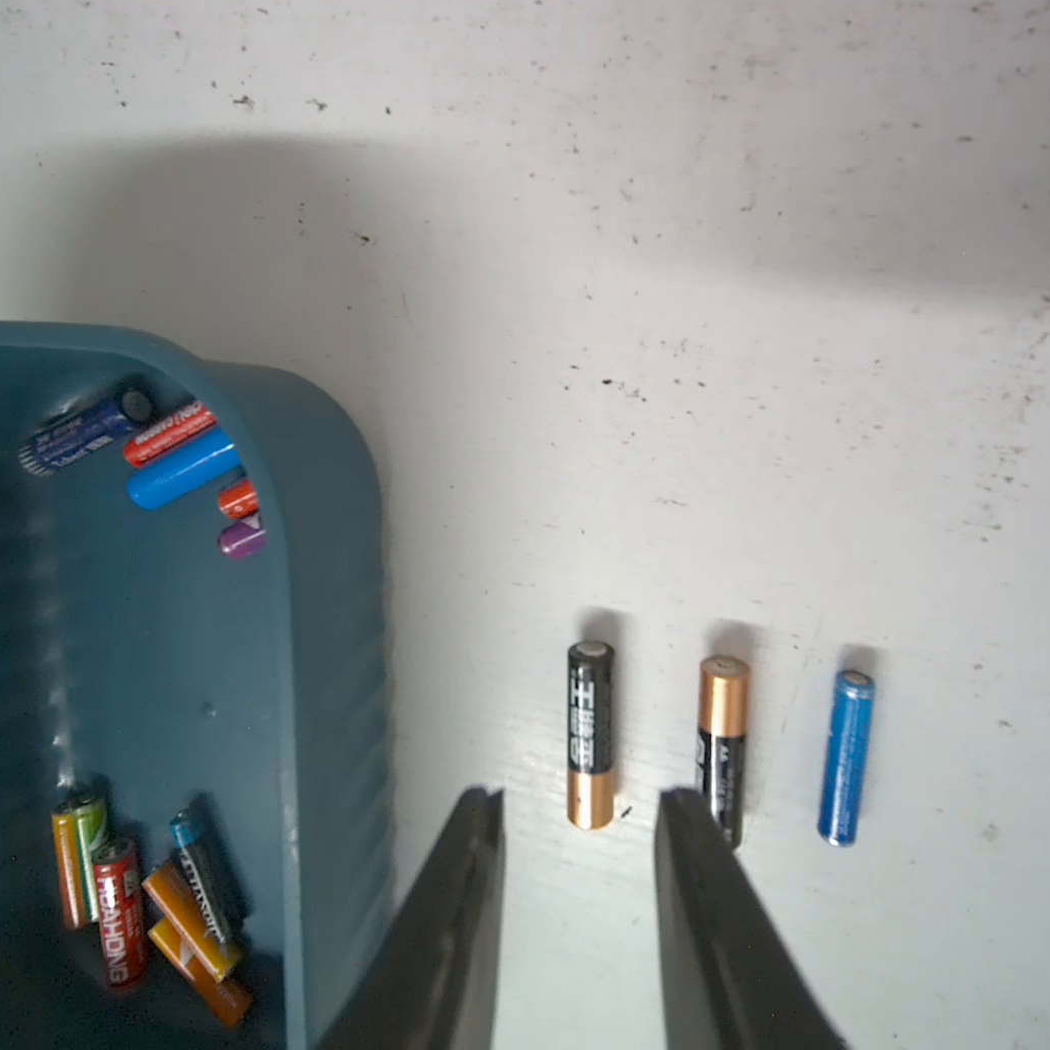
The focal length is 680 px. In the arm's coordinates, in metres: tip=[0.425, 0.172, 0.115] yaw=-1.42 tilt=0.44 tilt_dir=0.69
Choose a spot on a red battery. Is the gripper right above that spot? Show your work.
Red battery: at (118, 879)
Going straight down, the gripper lands at: (652, 593)
Offset right in the picture ≈ -0.188 m
Offset up in the picture ≈ -0.110 m
Picture right, in the arm's axes = (cos(yaw), sin(yaw)) = (cos(-1.42), sin(-1.42)) = (0.150, -0.989)
Picture up, in the arm's axes = (-sin(yaw), cos(yaw)) = (0.989, 0.150)
Move = offset right · picture right + offset up · picture up = -0.188 · (0.150, -0.989) + (-0.110) · (0.989, 0.150) = (-0.137, 0.169) m
New position = tip + move = (0.425, 0.172) + (-0.137, 0.169) = (0.288, 0.341) m
Length of the move = √((-0.137)² + 0.169²) = 0.218 m
Lined up (within 0.02 m)? 0.218 ≥ 0.02, so no
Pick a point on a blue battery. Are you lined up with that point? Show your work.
Blue battery: at (855, 689)
Going straight down, the gripper lands at: (652, 593)
Offset right in the picture ≈ 0.054 m
Offset up in the picture ≈ -0.017 m
Picture right, in the arm's axes = (cos(yaw), sin(yaw)) = (cos(-1.42), sin(-1.42)) = (0.150, -0.989)
Picture up, in the arm's axes = (-sin(yaw), cos(yaw)) = (0.989, 0.150)
Move = offset right · picture right + offset up · picture up = 0.054 · (0.150, -0.989) + (-0.017) · (0.989, 0.150) = (-0.009, -0.056) m
New position = tip + move = (0.425, 0.172) + (-0.009, -0.056) = (0.416, 0.116) m
Length of the move = √((-0.009)² + (-0.056)²) = 0.057 m
Lined up (within 0.02 m)? 0.057 ≥ 0.02, so no
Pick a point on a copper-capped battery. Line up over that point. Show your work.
Copper-capped battery: at (726, 672)
Going straight down, the gripper lands at: (652, 593)
Offset right in the picture ≈ 0.022 m
Offset up in the picture ≈ -0.015 m
Picture right, in the arm's axes = (cos(yaw), sin(yaw)) = (cos(-1.42), sin(-1.42)) = (0.150, -0.989)
Picture up, in the arm's axes = (-sin(yaw), cos(yaw)) = (0.989, 0.150)
Move = offset right · picture right + offset up · picture up = 0.022 · (0.150, -0.989) + (-0.015) · (0.989, 0.150) = (-0.012, -0.024) m
New position = tip + move = (0.425, 0.172) + (-0.012, -0.024) = (0.413, 0.148) m
Length of the move = √((-0.012)² + (-0.024)²) = 0.027 m
Already lined up (within 0.02 m)? 0.027 ≥ 0.02, so no
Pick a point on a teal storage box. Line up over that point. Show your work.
Teal storage box: at (37, 638)
Going straight down, the gripper lands at: (652, 593)
Offset right in the picture ≈ -0.222 m
Offset up in the picture ≈ -0.031 m
Picture right, in the arm's axes = (cos(yaw), sin(yaw)) = (cos(-1.42), sin(-1.42)) = (0.150, -0.989)
Picture up, in the arm's axes = (-sin(yaw), cos(yaw)) = (0.989, 0.150)
Move = offset right · picture right + offset up · picture up = -0.222 · (0.150, -0.989) + (-0.031) · (0.989, 0.150) = (-0.064, 0.215) m
New position = tip + move = (0.425, 0.172) + (-0.064, 0.215) = (0.361, 0.387) m
Length of the move = √((-0.064)² + 0.215²) = 0.224 m
Already lined up (within 0.02 m)? 0.224 ≥ 0.02, so no
